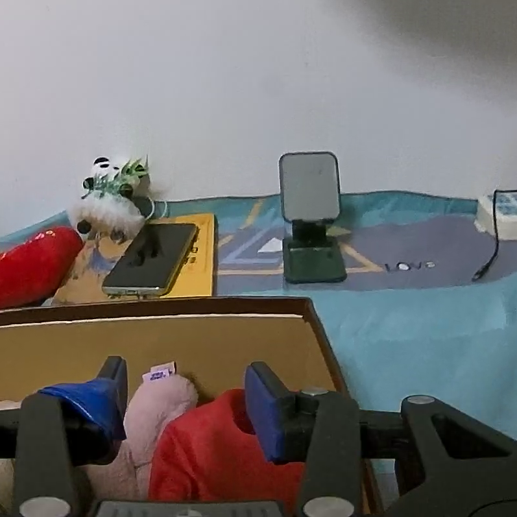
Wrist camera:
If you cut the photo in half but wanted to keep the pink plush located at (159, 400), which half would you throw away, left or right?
right
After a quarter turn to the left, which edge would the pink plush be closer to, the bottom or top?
bottom
